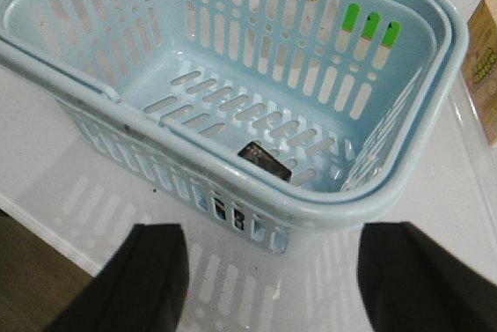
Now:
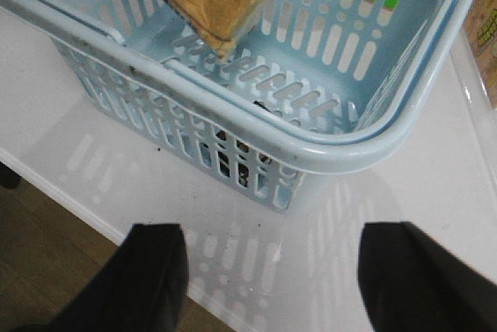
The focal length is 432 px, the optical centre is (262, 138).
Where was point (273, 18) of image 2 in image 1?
[269, 57]
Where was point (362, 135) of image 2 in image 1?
[359, 193]
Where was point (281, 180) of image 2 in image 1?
[277, 228]
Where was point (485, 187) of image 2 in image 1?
[483, 226]
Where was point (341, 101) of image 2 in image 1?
[338, 139]
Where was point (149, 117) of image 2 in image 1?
[145, 162]
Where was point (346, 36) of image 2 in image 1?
[341, 77]
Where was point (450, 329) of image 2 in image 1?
on the gripper
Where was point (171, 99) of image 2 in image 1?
[165, 155]
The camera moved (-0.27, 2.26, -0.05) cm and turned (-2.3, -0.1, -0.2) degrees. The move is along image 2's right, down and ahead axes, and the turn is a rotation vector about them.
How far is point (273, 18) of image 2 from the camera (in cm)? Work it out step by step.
In image 1: (269, 57)
Lens distortion: small
Without the rotation = (269, 57) rotated by (2.3, 0.1, 0.2) degrees = (270, 39)
Disparity in y = 39 - 18 = 21 px
Pixels from centre = 39 - 138 = -99 px
Depth = (focal length * move down - pixels from centre * move ahead) / disparity = (432 * 2.26 - (-99) * (-0.05)) / 21 = (976.32 - 4.95) / 21 = 971.37 / 21 = 46.3 cm
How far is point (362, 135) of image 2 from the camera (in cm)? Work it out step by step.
In image 1: (359, 193)
Lens distortion: small
Without the rotation = (359, 193) rotated by (2.3, 0.1, 0.2) degrees = (359, 176)
Disparity in y = 176 - 135 = 41 px
Pixels from centre = 176 - 138 = 38 px
Depth = (focal length * move down - pixels from centre * move ahead) / disparity = (432 * 2.26 - 38 * (-0.05)) / 41 = (976.32 - (-1.9)) / 41 = 978.22 / 41 = 23.9 cm
